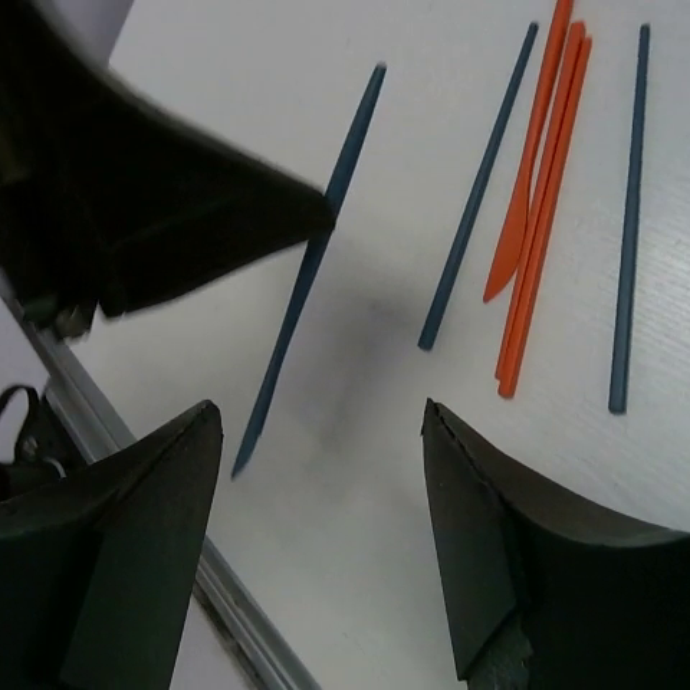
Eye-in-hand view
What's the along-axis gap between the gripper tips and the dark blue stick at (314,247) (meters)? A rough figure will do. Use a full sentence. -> Ignoring sideways offset, the dark blue stick at (314,247) is ahead of the fingertips along the gripper's pointing direction by 0.08 meters.
